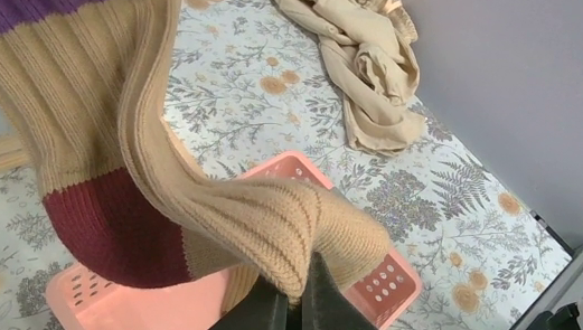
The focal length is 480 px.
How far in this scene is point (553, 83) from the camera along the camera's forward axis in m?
0.737

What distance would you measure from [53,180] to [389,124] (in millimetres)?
593

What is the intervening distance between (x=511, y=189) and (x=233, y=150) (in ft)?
1.547

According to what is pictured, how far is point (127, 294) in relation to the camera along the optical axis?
465mm

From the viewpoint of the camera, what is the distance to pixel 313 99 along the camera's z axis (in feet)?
2.445

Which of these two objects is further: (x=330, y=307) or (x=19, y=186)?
(x=19, y=186)

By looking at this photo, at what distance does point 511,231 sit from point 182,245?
666 mm

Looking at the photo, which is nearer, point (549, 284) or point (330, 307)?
point (330, 307)

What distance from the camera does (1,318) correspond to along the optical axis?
421 millimetres

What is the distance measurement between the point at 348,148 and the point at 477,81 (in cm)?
29.3

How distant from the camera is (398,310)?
47.1cm

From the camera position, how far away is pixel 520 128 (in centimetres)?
79.7

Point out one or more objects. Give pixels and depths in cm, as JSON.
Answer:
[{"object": "tan sock", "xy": [109, 92], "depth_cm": 16.7}]

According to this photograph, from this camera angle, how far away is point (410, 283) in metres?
0.488

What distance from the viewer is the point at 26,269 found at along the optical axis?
454 mm

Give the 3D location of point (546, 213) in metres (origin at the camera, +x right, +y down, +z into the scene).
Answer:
(0.428, 0.081, 0.786)

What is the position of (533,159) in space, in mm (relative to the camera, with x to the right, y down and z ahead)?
(407, -9, 796)
